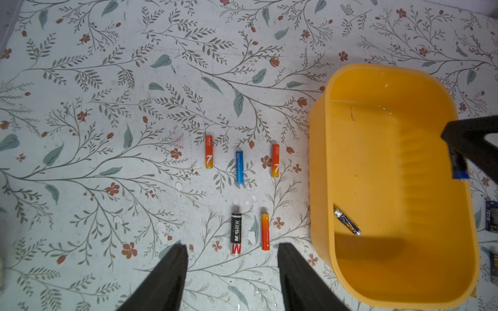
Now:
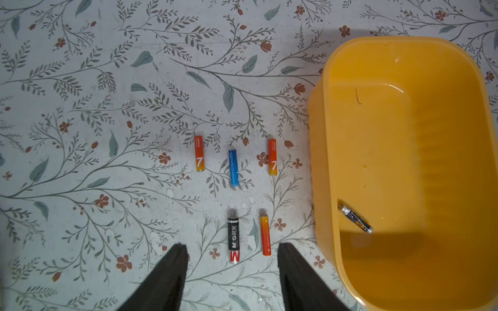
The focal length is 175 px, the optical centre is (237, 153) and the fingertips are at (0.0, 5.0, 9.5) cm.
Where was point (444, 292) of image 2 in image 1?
[421, 290]
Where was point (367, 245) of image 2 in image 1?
[355, 247]
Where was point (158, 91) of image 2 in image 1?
[174, 91]
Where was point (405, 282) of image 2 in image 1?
[388, 280]
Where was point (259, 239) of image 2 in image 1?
[259, 234]
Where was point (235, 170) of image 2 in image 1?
[241, 170]
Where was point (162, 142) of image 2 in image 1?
[174, 139]
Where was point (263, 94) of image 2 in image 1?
[270, 104]
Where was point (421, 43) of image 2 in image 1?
[406, 73]
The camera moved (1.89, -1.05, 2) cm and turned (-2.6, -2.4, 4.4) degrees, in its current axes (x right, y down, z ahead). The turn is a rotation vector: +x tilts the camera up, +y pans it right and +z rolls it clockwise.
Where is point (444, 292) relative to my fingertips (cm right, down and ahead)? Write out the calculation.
Same point in image 1: (421, 290)
Lens distortion: small
Corrected for the turn = (421, 290) rotated by (2.6, 2.4, -4.4) degrees = (441, 269)
Parallax in y = 269 - 292 = -23 px
Pixels from centre = 269 - 153 = 116 px
Depth = (focal length × move down - pixels from centre × move ahead) / parallax = (175 × (-1.05) - 116 × 2) / (-23) = (-183.75 - 232) / (-23) = -415.75 / (-23) = 18.1 cm
Right of the camera ≈ 21.5 cm
Down from the camera ≈ 13.4 cm
Offset = (right, down, depth) - fingertips = (21.5, 13.4, 18.1) - (0.0, 5.0, 9.5) = (21.5, 8.4, 8.6) cm
Would closing now pinch that exact spot? no
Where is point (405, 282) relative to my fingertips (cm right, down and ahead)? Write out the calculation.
Same point in image 1: (388, 280)
Lens distortion: small
Corrected for the turn = (388, 280) rotated by (2.6, 2.4, -4.4) degrees = (406, 261)
Parallax in y = 261 - 282 = -21 px
Pixels from centre = 261 - 153 = 108 px
Depth = (focal length × move down - pixels from centre × move ahead) / parallax = (175 × (-1.05) - 108 × 2) / (-21) = (-183.75 - 216) / (-21) = -399.75 / (-21) = 19.0 cm
Right of the camera ≈ 18.4 cm
Down from the camera ≈ 13.1 cm
Offset = (right, down, depth) - fingertips = (18.4, 13.1, 19.0) - (0.0, 5.0, 9.5) = (18.4, 8.1, 9.5) cm
Would closing now pinch that exact spot? no
